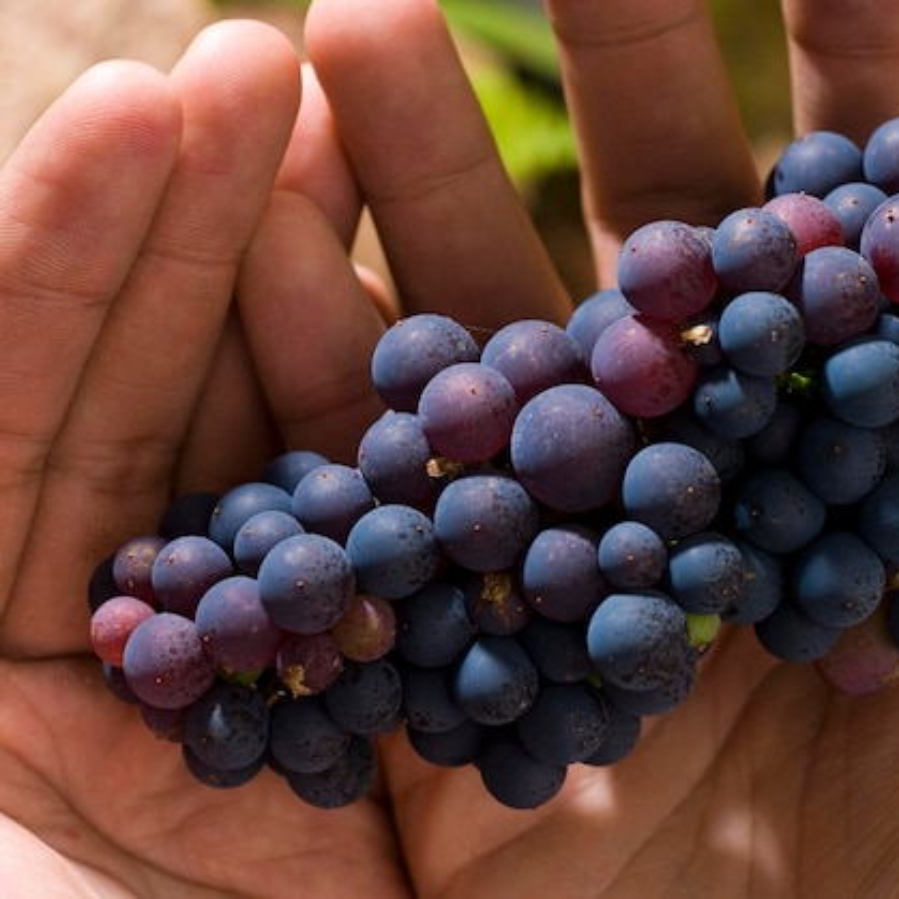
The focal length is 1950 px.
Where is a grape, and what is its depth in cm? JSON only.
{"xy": [571, 447], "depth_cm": 25.2}
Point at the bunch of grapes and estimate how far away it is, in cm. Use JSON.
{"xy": [640, 494], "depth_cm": 25.3}
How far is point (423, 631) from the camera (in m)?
0.262
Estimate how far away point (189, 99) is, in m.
0.283
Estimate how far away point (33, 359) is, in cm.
27.9
